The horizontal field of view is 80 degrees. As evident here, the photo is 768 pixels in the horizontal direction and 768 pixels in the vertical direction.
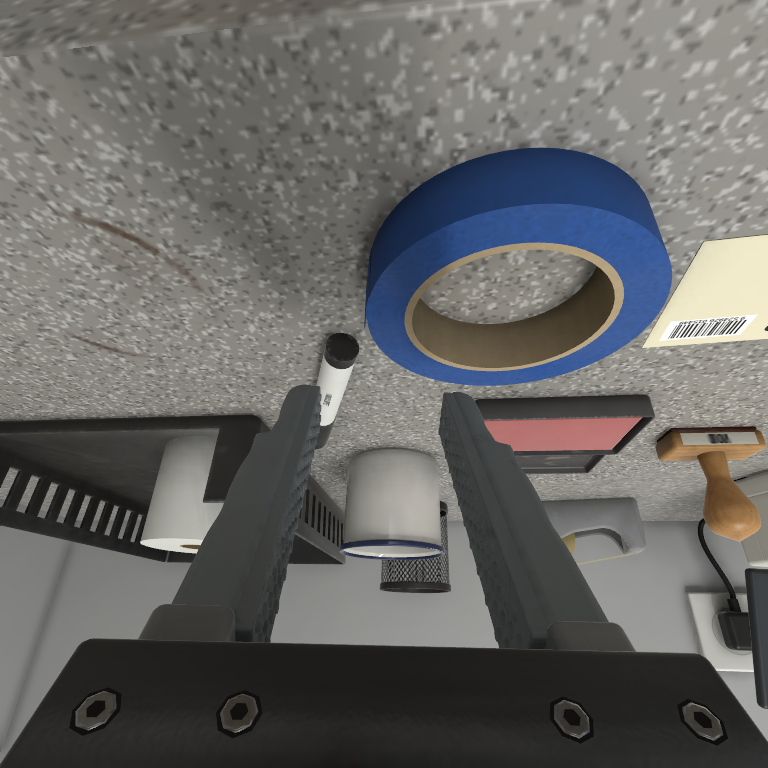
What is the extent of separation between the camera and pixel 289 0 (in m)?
0.117

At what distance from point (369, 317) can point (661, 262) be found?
10.3 centimetres

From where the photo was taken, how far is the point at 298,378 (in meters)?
0.279

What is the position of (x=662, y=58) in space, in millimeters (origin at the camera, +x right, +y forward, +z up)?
(73, 118, 85)

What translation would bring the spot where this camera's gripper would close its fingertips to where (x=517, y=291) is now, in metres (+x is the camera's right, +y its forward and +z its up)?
(0.061, 0.034, 0.051)

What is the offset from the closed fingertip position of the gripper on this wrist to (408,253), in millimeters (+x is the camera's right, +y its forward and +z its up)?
(9, -20, 52)

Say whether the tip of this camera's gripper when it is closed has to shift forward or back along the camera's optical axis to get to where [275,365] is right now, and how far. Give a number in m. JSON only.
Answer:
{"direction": "forward", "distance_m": 0.097}

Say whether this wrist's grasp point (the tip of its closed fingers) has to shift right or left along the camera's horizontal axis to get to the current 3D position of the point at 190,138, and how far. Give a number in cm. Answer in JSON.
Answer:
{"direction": "left", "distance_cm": 5.9}

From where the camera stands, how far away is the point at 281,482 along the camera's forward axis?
0.352ft

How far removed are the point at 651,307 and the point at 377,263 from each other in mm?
104

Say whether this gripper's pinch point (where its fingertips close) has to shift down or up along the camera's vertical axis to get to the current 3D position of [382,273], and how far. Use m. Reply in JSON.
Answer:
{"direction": "up", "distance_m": 0.048}

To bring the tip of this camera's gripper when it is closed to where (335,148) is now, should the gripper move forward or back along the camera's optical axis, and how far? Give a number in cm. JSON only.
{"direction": "back", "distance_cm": 2.5}

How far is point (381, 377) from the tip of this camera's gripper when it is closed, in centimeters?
10.8

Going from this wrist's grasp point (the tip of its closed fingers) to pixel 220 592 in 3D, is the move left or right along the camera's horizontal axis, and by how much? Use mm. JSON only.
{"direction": "left", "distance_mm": 26}

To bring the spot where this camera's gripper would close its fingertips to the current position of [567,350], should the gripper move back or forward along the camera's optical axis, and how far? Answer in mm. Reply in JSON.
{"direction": "forward", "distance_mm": 30}

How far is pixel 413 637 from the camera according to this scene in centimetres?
59.0

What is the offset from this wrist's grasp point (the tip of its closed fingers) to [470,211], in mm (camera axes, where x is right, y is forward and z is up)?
(27, -33, 61)

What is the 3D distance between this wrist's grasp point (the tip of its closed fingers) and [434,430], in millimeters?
187

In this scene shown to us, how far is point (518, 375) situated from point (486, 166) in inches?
4.14

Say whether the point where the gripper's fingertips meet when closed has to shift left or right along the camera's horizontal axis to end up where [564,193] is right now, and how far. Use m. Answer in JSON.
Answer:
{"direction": "right", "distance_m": 0.053}
